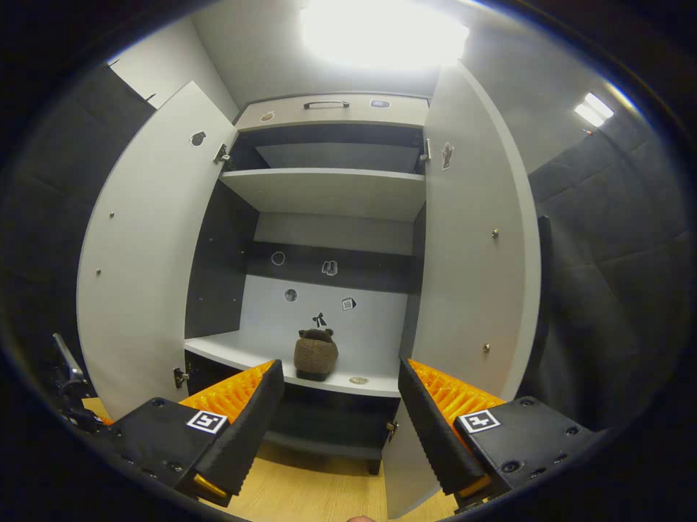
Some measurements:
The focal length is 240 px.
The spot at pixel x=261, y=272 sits 68 cm from the camera.
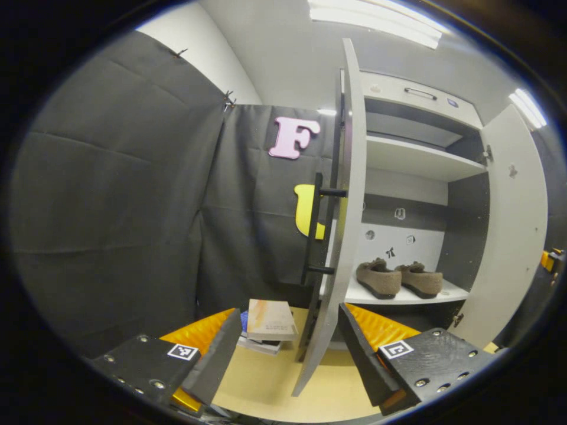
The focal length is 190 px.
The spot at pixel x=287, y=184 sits 105 cm from the camera.
